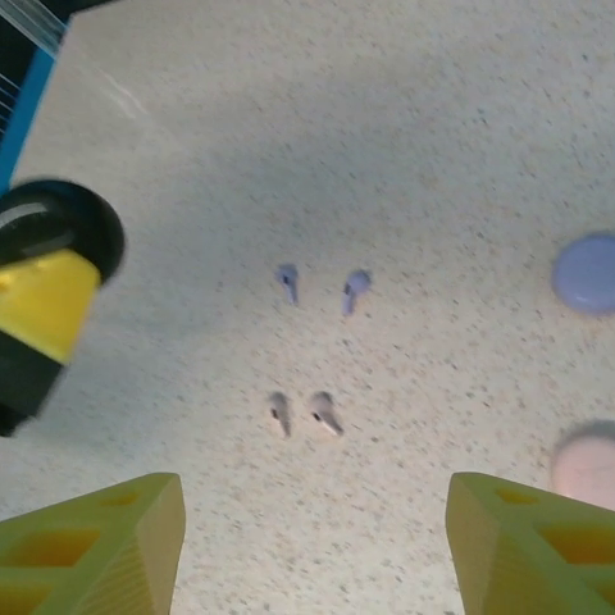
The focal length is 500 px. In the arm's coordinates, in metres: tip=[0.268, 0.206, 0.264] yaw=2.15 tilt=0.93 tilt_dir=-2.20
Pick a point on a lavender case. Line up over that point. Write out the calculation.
Lavender case: pixel (598, 272)
Spot straight below the gripper: (492, 507)
Offset right in the image: about 0.082 m
Offset up in the image: about 0.128 m
Image right, in the arm's axes = (cos(yaw), sin(yaw)) = (cos(2.15), sin(2.15)) = (-0.547, 0.837)
Image up, in the arm's axes = (-sin(yaw), cos(yaw)) = (-0.837, -0.547)
Move = offset right * image right + offset up * image up = 0.082 * (-0.547, 0.837) + 0.128 * (-0.837, -0.547) = (-0.152, -0.001) m
Target = tip + move = (0.268, 0.206) + (-0.152, -0.001) = (0.116, 0.205) m
Distance to move = sqrt((-0.152)^2 + (-0.001)^2) = 0.152 m
Lined up before moving (within 0.02 m)? 0.152 >= 0.02, so no
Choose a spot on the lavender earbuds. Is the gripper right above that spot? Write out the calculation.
Lavender earbuds: pixel (287, 279)
Spot straight below the gripper: (492, 507)
Offset right in the image: about -0.136 m
Offset up in the image: about 0.177 m
Image right, in the arm's axes = (cos(yaw), sin(yaw)) = (cos(2.15), sin(2.15)) = (-0.547, 0.837)
Image up, in the arm's axes = (-sin(yaw), cos(yaw)) = (-0.837, -0.547)
Move = offset right * image right + offset up * image up = -0.136 * (-0.547, 0.837) + 0.177 * (-0.837, -0.547) = (-0.074, -0.211) m
Target = tip + move = (0.268, 0.206) + (-0.074, -0.211) = (0.194, -0.005) m
Distance to move = sqrt((-0.074)^2 + (-0.211)^2) = 0.224 m
Lined up (within 0.02 m)? 0.224 >= 0.02, so no
